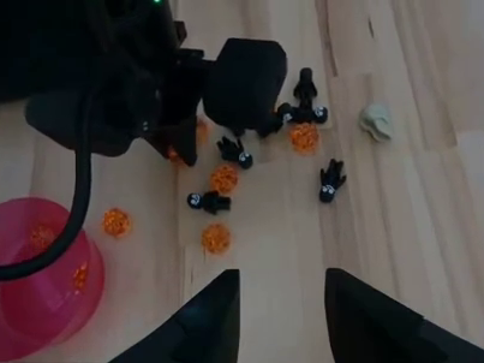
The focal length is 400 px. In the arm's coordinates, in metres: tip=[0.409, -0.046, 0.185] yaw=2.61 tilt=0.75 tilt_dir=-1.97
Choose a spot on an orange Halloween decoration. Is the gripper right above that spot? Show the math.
Orange Halloween decoration: at (216, 234)
Going straight down, the gripper lands at: (289, 342)
Error right in the picture: about -0.054 m
Error up in the picture: about 0.082 m
Picture right, in the arm's axes = (cos(yaw), sin(yaw)) = (cos(2.61), sin(2.61)) = (-0.862, 0.507)
Picture up, in the arm's axes = (-sin(yaw), cos(yaw)) = (-0.507, -0.862)
Move = error right * picture right + error up * picture up = -0.054 * (-0.862, 0.507) + 0.082 * (-0.507, -0.862) = (0.005, -0.098) m
Target = tip + move = (0.409, -0.046) + (0.005, -0.098) = (0.414, -0.144) m
Length of the move = sqrt(0.005^2 + (-0.098)^2) = 0.098 m
Lined up (within 0.02 m)? 0.098 >= 0.02, so no
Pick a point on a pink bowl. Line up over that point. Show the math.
Pink bowl: at (5, 319)
Going straight down, the gripper lands at: (289, 342)
Error right in the picture: about -0.226 m
Error up in the picture: about 0.019 m
Picture right, in the arm's axes = (cos(yaw), sin(yaw)) = (cos(2.61), sin(2.61)) = (-0.862, 0.507)
Picture up, in the arm's axes = (-sin(yaw), cos(yaw)) = (-0.507, -0.862)
Move = error right * picture right + error up * picture up = -0.226 * (-0.862, 0.507) + 0.019 * (-0.507, -0.862) = (0.185, -0.131) m
Target = tip + move = (0.409, -0.046) + (0.185, -0.131) = (0.594, -0.177) m
Length of the move = sqrt(0.185^2 + (-0.131)^2) = 0.227 m
Lined up before moving (within 0.02 m)? 0.227 >= 0.02, so no
